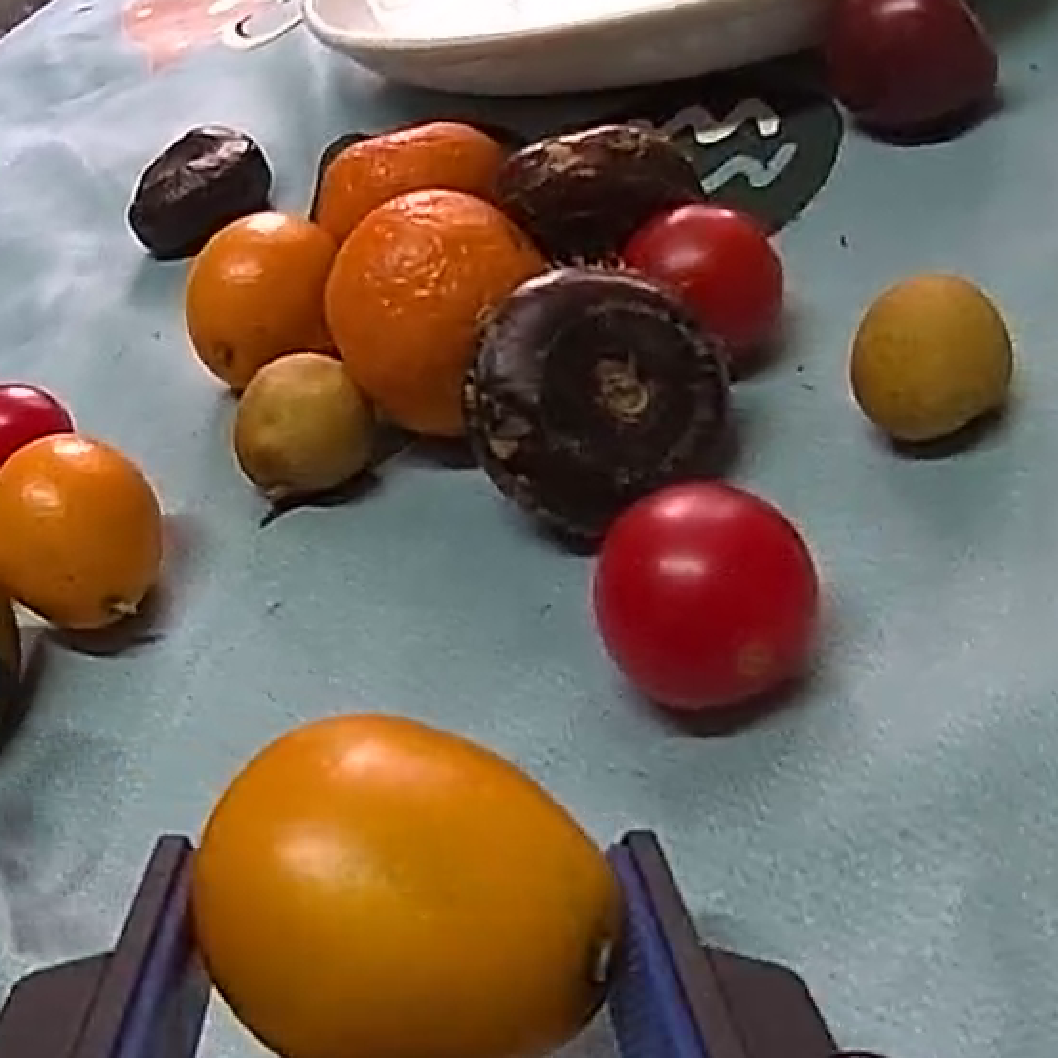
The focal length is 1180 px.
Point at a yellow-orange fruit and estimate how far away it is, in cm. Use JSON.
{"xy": [404, 902], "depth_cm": 10.0}
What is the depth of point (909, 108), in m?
0.230
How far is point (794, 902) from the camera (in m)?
0.131
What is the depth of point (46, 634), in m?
0.228
